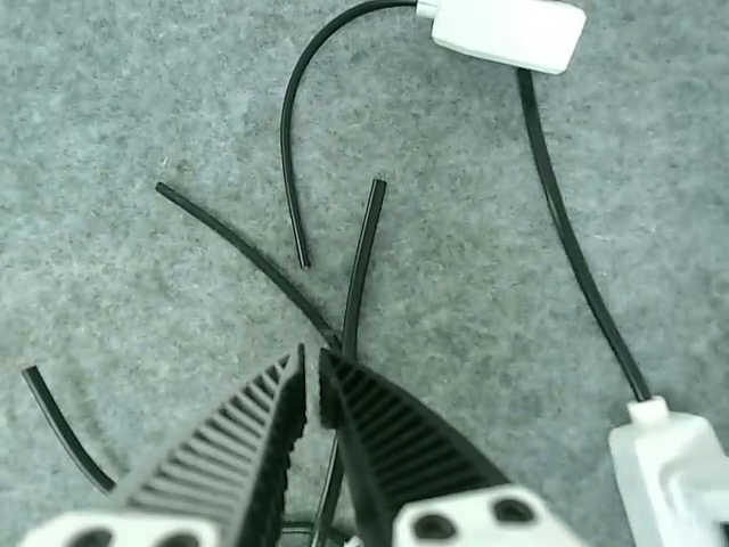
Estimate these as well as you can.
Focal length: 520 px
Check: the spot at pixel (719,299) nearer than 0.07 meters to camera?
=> no
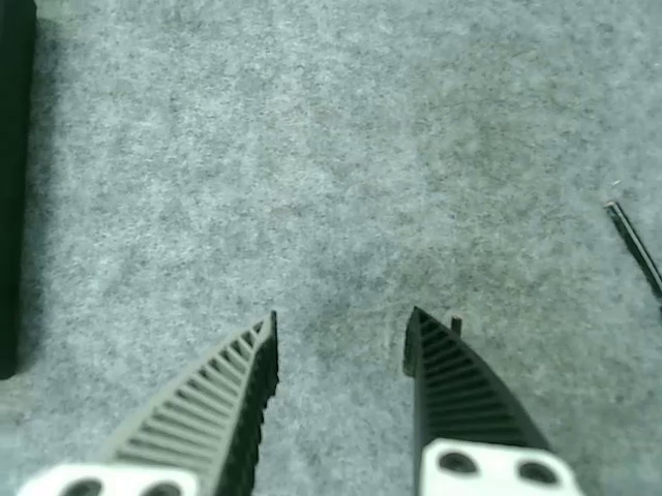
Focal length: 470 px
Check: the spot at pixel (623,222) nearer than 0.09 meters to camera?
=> no
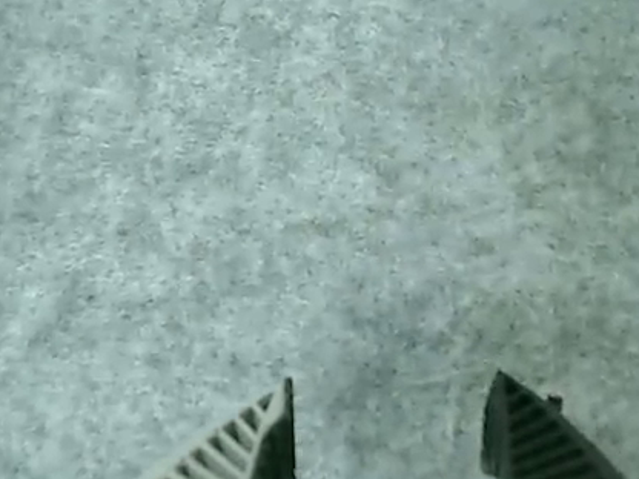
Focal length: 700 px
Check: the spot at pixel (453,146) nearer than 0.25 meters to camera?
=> yes
